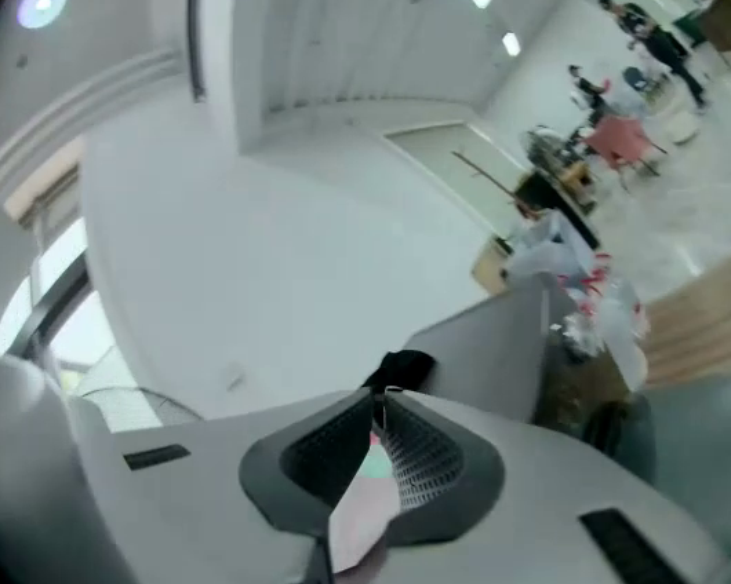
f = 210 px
[request] Depth of the point at (337, 336) from the viewer?
[reply] roughly 35.3 in
[request] Which one's nearer, the point at (433, 309) or the point at (433, 367)?
[reply] the point at (433, 367)
[request] Quick one: depth of the point at (306, 179)?
[reply] roughly 47.4 in
[request] Work out whether the point at (419, 167) or the point at (444, 278) is the more distant one.
[reply] the point at (419, 167)
[request] Where along the depth axis is the point at (309, 307), counting from the camera?
[reply] roughly 35.8 in
